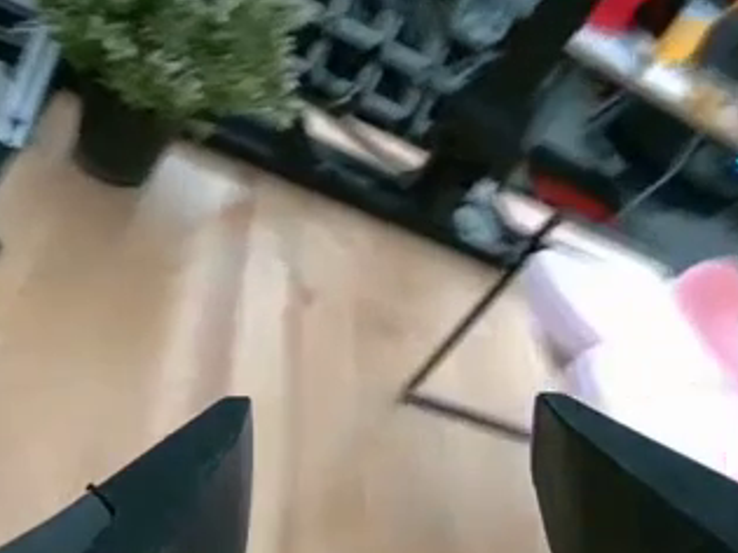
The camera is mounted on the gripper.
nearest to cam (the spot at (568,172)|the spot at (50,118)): The spot at (50,118).
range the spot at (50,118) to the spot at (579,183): 8.7 feet.
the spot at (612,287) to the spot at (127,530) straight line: 1.3 feet.
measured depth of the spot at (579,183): 9.8 feet.
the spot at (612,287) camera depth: 1.4 feet.
